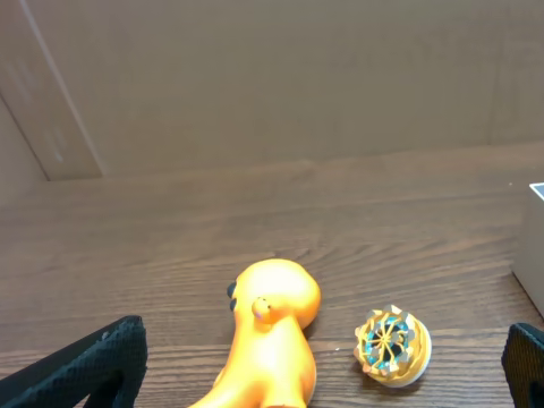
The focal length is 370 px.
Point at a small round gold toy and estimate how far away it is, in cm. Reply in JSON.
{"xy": [392, 350], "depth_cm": 24.5}
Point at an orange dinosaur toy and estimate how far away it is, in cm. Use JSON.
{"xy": [266, 377], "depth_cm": 20.3}
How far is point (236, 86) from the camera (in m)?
0.556
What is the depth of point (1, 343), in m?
0.328
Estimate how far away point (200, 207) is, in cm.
50.8
